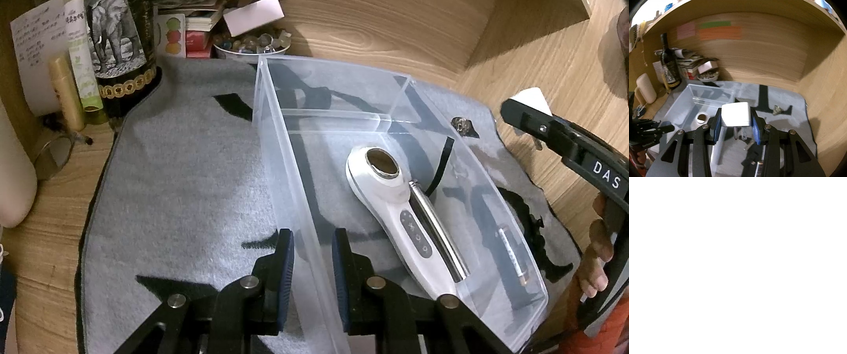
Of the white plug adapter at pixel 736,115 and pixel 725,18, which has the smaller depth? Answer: The white plug adapter at pixel 736,115 is closest.
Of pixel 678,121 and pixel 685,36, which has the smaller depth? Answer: Pixel 678,121 is closest.
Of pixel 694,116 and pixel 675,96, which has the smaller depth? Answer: Pixel 694,116 is closest.
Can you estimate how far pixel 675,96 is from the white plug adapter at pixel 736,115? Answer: About 0.342 m apart.
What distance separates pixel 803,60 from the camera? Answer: 0.276 m from the camera.
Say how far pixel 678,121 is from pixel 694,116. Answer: ~0.064 m
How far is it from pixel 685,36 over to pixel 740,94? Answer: 0.440 m or so.
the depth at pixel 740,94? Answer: About 0.334 m.
